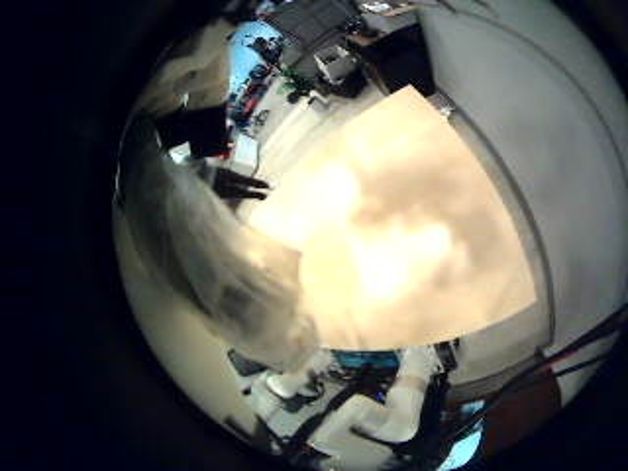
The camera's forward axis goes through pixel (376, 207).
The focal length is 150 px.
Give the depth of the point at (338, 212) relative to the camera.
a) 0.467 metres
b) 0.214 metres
a) 0.467 metres
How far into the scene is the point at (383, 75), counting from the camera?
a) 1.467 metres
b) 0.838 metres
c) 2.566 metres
b) 0.838 metres
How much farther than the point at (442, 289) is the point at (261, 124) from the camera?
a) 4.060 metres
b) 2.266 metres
b) 2.266 metres
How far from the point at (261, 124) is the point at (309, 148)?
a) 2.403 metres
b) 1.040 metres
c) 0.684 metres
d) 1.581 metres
a) 2.403 metres
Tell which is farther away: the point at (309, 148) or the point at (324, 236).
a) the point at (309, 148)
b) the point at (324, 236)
a) the point at (309, 148)
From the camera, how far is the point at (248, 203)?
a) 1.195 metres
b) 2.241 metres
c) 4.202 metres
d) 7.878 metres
b) 2.241 metres
